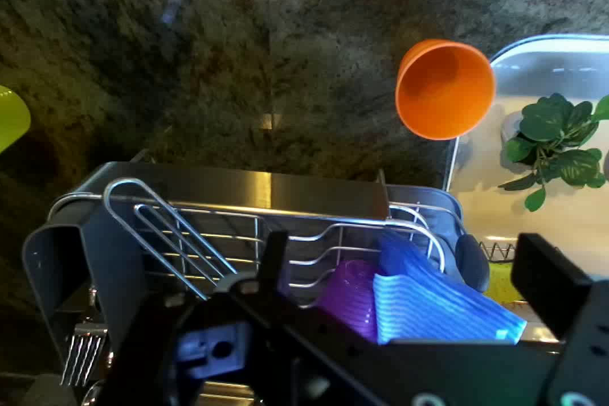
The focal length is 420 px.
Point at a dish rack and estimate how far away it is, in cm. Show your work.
Location: (139, 236)
Edges: (35, 293), (383, 182)
Size in pixels = sqrt((383 - 35)**2 + (293 - 182)**2) = 365 px
Physical size ~ 32.3 cm
Depth = focal length * physical size / size in pixels = 420 * 32.3 / 365 = 37.2 cm
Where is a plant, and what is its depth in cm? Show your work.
Location: (559, 124)
Edges: (518, 132), (599, 161)
Size in pixels = sqrt((599 - 518)**2 + (161 - 132)**2) = 86 px
Physical size ~ 10.9 cm
Depth = focal length * physical size / size in pixels = 420 * 10.9 / 86 = 53.2 cm
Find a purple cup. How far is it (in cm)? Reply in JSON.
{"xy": [347, 298], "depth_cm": 41.1}
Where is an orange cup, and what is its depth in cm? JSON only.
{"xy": [445, 80], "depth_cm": 39.2}
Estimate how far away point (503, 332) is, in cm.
33.2
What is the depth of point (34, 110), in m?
0.447
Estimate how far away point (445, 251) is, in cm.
38.0
